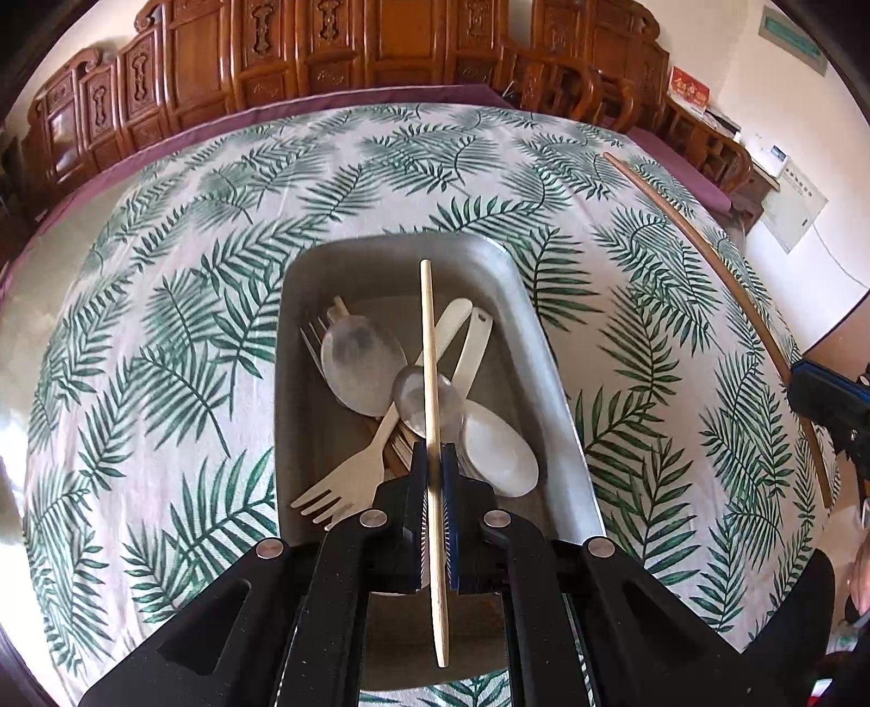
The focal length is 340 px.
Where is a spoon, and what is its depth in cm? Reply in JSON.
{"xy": [360, 357], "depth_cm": 15.2}
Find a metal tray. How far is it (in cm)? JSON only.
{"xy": [373, 271], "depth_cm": 19.1}
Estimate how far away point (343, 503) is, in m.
0.130
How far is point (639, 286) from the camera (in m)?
0.257
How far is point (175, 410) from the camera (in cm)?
16.7
